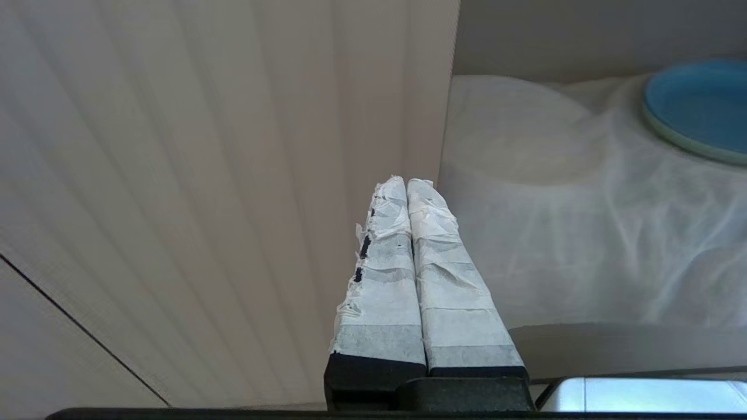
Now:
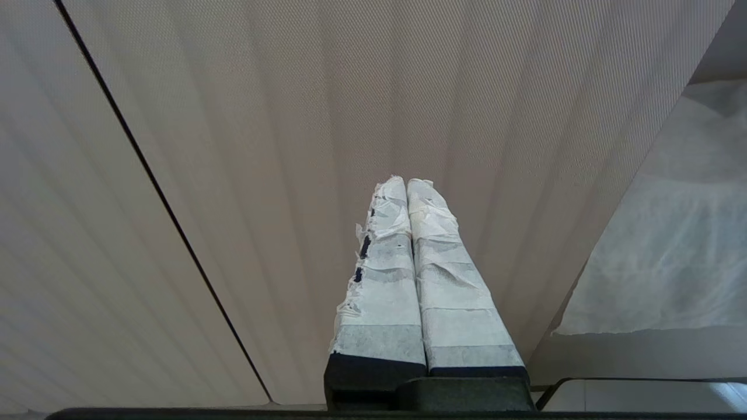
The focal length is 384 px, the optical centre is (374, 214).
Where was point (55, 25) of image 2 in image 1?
out of view
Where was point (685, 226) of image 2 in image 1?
[529, 229]
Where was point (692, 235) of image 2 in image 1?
[537, 238]
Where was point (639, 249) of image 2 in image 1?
[486, 253]
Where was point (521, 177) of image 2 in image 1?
[316, 187]
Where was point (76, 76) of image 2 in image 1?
out of view
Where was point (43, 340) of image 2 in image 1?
out of view
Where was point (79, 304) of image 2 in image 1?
out of view
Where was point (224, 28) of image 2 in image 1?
out of view
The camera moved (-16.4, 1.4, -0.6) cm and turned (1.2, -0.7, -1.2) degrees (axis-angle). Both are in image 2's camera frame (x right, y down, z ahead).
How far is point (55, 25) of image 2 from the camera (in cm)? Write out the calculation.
Match in image 1: out of view, so can't triangulate
Depth by eye ≈ 23.1 cm
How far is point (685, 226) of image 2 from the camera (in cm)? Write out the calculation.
Match in image 1: (529, 229)
Lens distortion: small
Corrected for the turn = (529, 229) rotated by (-1.2, 0.7, 1.2) degrees = (534, 240)
Disparity in x = 534 − 685 = -151 px
Pixels from centre = 534 − 374 = 160 px
Depth = (focal length × move right − pixels from centre × move ahead) ÷ disparity = (384 × (-16.4) − 160 × (-0.6)) ÷ (-151) = (-6297.6 − (-96)) ÷ (-151) = -6201.6 ÷ (-151) = 41.1 cm
